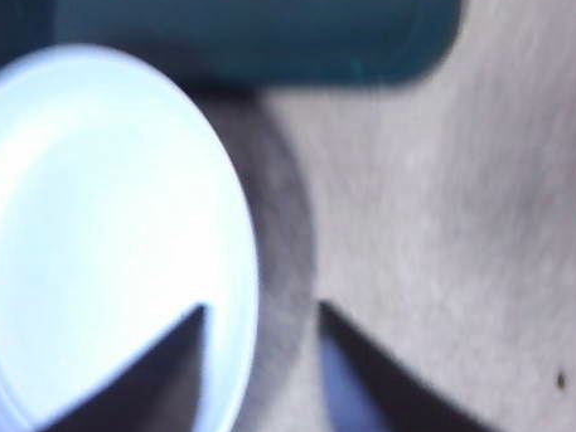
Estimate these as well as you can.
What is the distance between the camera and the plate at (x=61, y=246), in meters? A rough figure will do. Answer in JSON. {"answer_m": 0.26}
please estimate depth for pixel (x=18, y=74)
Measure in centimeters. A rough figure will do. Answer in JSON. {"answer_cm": 24}
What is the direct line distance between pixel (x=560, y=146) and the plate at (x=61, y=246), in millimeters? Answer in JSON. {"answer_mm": 211}
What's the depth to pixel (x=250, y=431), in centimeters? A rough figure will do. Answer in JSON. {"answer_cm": 22}
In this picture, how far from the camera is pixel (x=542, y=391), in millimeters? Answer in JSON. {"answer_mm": 178}
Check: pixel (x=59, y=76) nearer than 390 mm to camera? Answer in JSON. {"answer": true}
